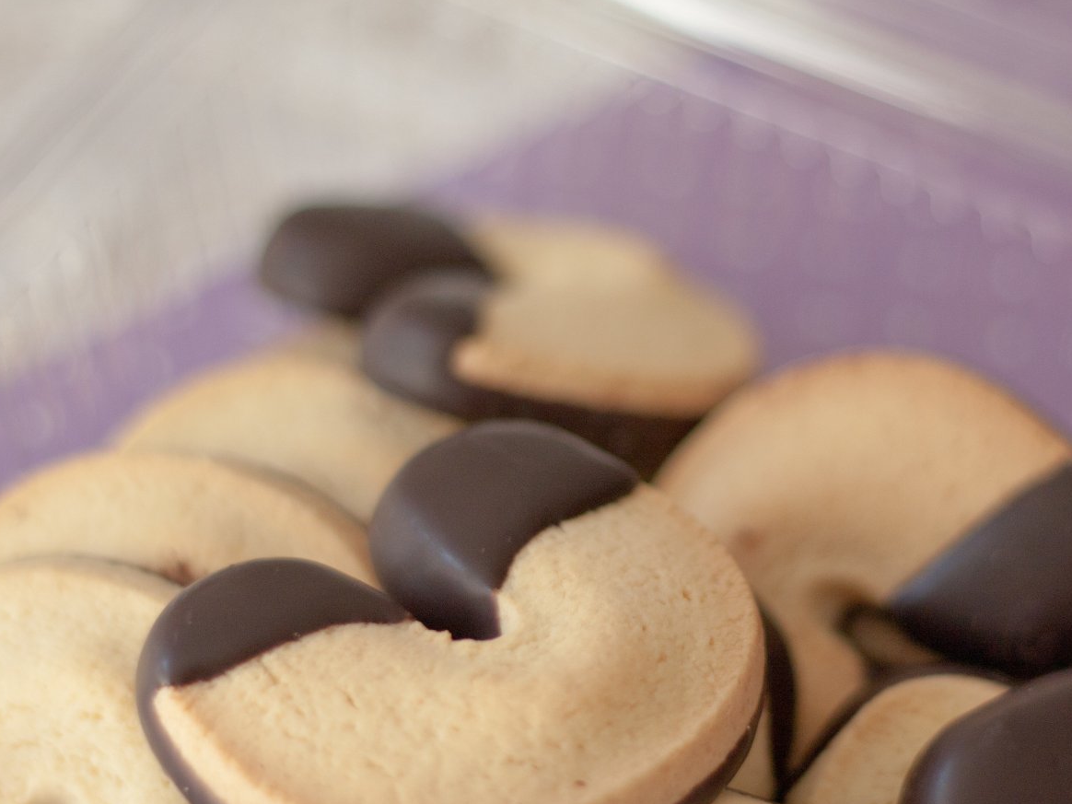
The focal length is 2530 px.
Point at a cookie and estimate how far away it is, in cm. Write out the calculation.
Pixel: (463, 681)
Opposite edges: (167, 766), (755, 612)
Span in pixels = sqrt((755 - 167)**2 + (766 - 612)**2) = 608 px
Actual span ~ 6.2 cm
Distance = focal length * actual span / span in pixels = 2530 * 6.2 / 608 = 25.8 cm
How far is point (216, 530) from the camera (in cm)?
29.3
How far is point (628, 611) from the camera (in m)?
0.265
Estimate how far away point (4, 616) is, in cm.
28.2
